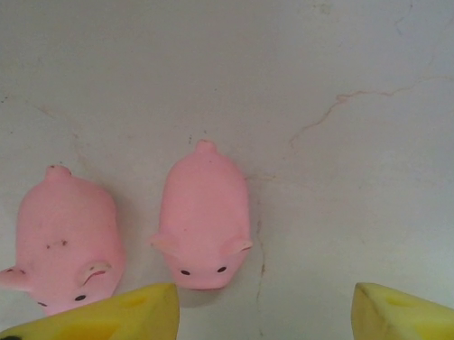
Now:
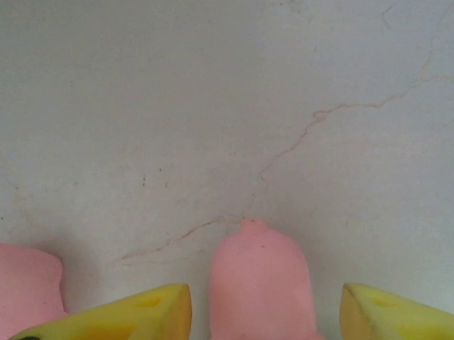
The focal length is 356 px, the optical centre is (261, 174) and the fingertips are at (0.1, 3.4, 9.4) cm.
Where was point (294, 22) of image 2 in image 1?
[324, 22]
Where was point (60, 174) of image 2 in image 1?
[115, 128]
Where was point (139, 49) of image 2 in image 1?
[193, 30]
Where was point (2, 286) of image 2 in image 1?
[77, 207]
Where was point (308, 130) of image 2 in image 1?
[331, 109]
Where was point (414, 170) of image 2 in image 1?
[417, 149]
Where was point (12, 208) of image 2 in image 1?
[71, 154]
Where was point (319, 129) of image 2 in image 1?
[340, 109]
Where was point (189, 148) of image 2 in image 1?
[230, 115]
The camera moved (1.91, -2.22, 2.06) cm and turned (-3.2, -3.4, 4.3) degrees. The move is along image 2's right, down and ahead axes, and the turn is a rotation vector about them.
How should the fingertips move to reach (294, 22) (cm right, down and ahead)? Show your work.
In image 1: (324, 22)
Lens distortion: small
Corrected for the turn = (324, 22) rotated by (3.2, 3.4, -4.3) degrees = (335, -9)
Parallax in x = 335 - 294 = 41 px
Pixels from centre = 335 - 261 = 74 px
Depth = (focal length * move right - pixels from centre * move ahead) / parallax = (356 * 1.91 - 74 * 2.06) / 41 = (679.96 - 152.44) / 41 = 527.52 / 41 = 12.9 cm
Right of the camera = (x - centre x) * depth / focal length = (294 - 261) * 12.9 / 356 = 1.2 cm
Down from the camera = (y - centre y) * depth / focal length = (22 - 174) * 12.9 / 356 = -5.5 cm
Offset = (right, down, depth) - fingertips = (1.2, -5.5, 12.9) - (0.1, 3.4, 9.4) = (1.1, -8.9, 3.5) cm
Between the fingers? no
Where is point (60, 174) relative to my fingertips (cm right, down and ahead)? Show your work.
In image 1: (115, 128)
Lens distortion: small
Corrected for the turn = (115, 128) rotated by (3.2, 3.4, -4.3) degrees = (134, 119)
Parallax in x = 134 - 60 = 74 px
Pixels from centre = 134 - 261 = -127 px
Depth = (focal length * move right - pixels from centre * move ahead) / parallax = (356 * 1.91 - (-127) * 2.06) / 74 = (679.96 - (-261.62)) / 74 = 941.58 / 74 = 12.7 cm
Right of the camera = (x - centre x) * depth / focal length = (60 - 261) * 12.7 / 356 = -7.2 cm
Down from the camera = (y - centre y) * depth / focal length = (174 - 174) * 12.7 / 356 = 0.0 cm
Offset = (right, down, depth) - fingertips = (-7.2, 0.0, 12.7) - (0.1, 3.4, 9.4) = (-7.3, -3.4, 3.3) cm
Between the fingers? no
